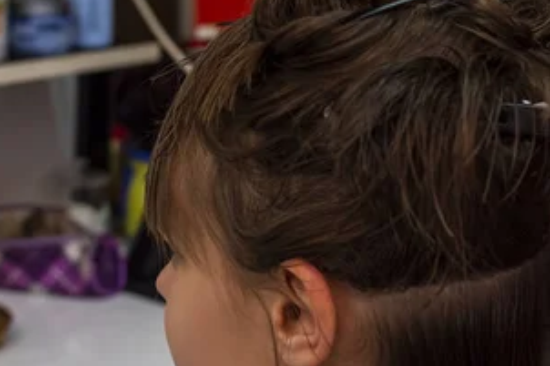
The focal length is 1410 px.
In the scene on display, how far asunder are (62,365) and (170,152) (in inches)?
29.8

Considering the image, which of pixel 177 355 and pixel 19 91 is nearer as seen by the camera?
pixel 177 355

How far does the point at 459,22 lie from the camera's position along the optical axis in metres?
0.88

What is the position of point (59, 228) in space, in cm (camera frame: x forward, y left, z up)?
(209, 32, -7)

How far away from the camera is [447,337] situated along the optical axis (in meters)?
0.94

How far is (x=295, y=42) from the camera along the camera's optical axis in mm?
890

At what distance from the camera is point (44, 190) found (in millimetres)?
2301

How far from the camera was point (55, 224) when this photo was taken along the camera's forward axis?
6.90 ft

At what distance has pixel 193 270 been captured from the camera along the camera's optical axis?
3.35ft

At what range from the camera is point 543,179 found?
885 mm

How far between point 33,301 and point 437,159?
4.06 feet

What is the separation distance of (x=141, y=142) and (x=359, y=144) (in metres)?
1.32

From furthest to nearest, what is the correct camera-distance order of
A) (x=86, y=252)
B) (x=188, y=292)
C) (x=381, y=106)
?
(x=86, y=252), (x=188, y=292), (x=381, y=106)

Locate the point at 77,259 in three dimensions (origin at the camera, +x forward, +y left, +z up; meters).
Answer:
(2.00, 0.28, -0.11)

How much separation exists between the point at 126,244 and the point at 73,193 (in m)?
0.12

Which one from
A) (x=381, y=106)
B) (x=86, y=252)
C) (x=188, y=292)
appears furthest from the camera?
(x=86, y=252)

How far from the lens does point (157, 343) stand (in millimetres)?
1821

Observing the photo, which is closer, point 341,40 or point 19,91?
point 341,40

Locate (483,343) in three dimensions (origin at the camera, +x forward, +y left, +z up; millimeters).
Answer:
(954, -141, -109)

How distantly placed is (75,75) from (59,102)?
52 mm

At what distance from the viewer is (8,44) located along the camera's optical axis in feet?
6.31

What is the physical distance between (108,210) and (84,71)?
0.22 metres

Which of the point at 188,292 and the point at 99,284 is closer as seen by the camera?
the point at 188,292
